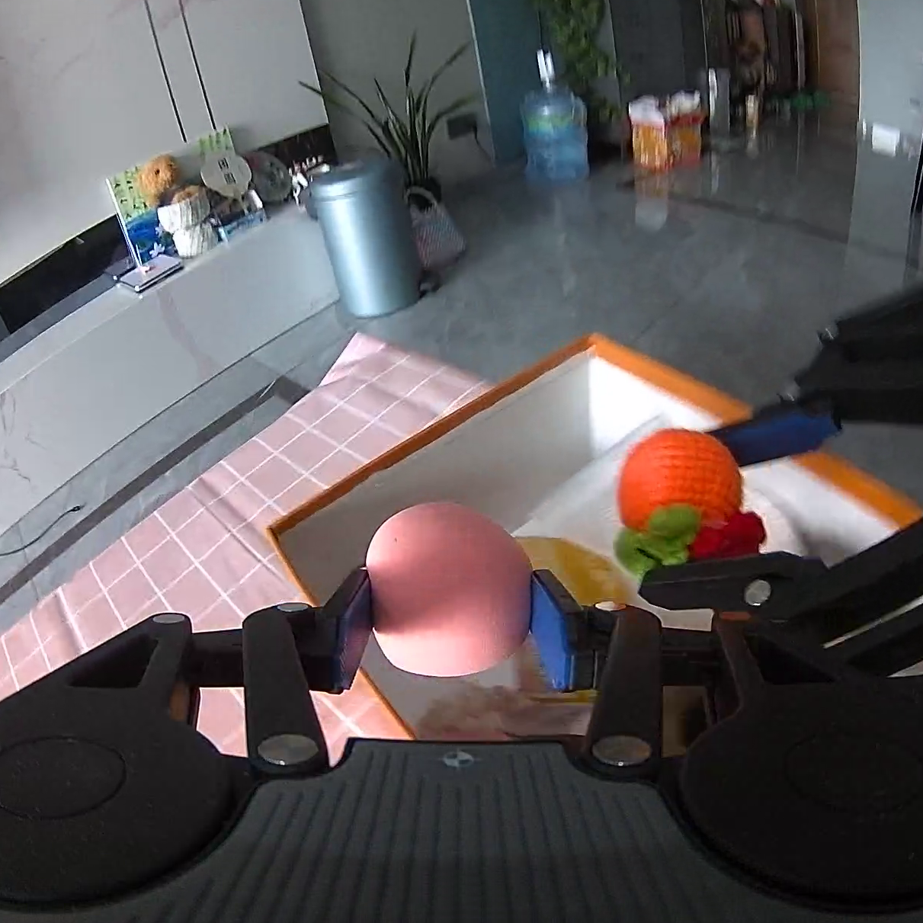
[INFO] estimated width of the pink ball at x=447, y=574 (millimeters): 36
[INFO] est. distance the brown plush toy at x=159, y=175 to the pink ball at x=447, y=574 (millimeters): 1514
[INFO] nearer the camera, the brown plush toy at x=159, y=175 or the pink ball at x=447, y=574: pink ball
